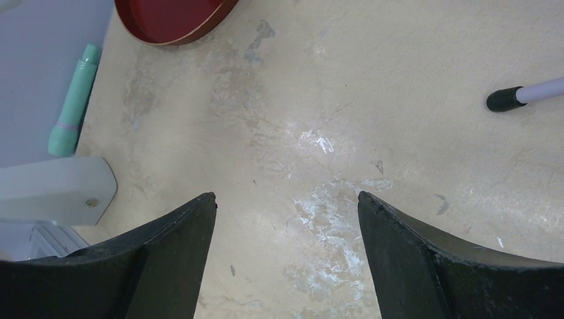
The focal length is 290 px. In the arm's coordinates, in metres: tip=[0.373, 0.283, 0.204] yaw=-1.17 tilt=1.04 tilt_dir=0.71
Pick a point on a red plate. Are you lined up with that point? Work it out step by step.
Red plate: at (165, 22)
Going straight down, the gripper lands at: (364, 211)
Offset right in the picture ≈ -0.298 m
Offset up in the picture ≈ 0.299 m
Picture right, in the arm's axes = (cos(yaw), sin(yaw)) = (cos(-1.17), sin(-1.17)) = (0.390, -0.921)
Picture up, in the arm's axes = (-sin(yaw), cos(yaw)) = (0.921, 0.390)
Move = offset right × picture right + offset up × picture up = -0.298 × (0.390, -0.921) + 0.299 × (0.921, 0.390) = (0.159, 0.391) m
Target = tip + move = (0.373, 0.283) + (0.159, 0.391) = (0.532, 0.674) m
Length of the move = √(0.159² + 0.391²) = 0.422 m
Lined up (within 0.02 m)? 0.422 ≥ 0.02, so no
